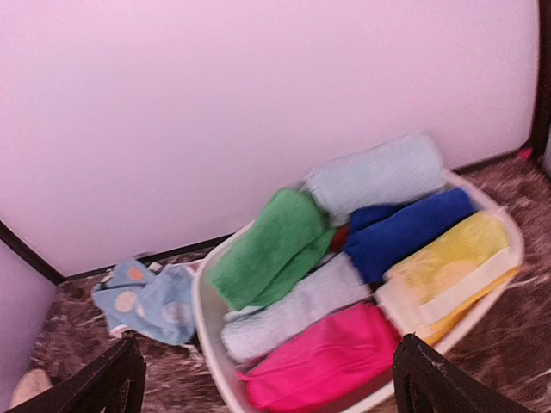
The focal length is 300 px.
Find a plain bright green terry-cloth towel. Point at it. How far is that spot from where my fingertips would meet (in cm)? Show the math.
Where the fingertips would meet: at (268, 356), depth: about 9.4 cm
Plain bright green terry-cloth towel: at (289, 237), depth: about 33.0 cm
Forward = object depth - fingertip depth = 33.0 - 9.4 = 23.6 cm
Right of the fingertips: about 2.5 cm
Down from the fingertips: about -1.8 cm
Distance = sqrt(forward^2 + right^2 + down^2) = sqrt(23.6^2 + 2.5^2 + (-1.8)^2) = 23.8 cm
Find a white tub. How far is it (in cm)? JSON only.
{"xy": [209, 305], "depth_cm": 35.3}
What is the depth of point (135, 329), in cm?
42.4
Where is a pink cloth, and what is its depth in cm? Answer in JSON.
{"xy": [345, 350], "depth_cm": 25.0}
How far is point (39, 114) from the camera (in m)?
0.36
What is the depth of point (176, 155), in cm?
42.2
